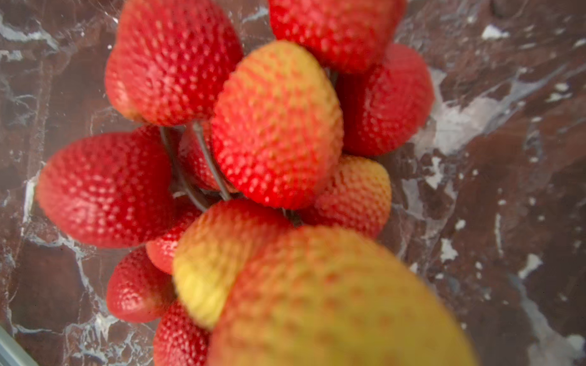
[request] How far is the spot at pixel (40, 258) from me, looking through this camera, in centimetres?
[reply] 16.4 cm
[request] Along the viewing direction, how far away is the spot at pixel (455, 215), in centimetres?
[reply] 9.5 cm
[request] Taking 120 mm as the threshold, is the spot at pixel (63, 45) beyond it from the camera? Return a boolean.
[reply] True
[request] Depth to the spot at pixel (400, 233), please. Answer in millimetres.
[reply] 100 mm
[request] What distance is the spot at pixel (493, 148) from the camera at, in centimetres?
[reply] 9.2 cm
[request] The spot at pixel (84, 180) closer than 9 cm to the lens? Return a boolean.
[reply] True
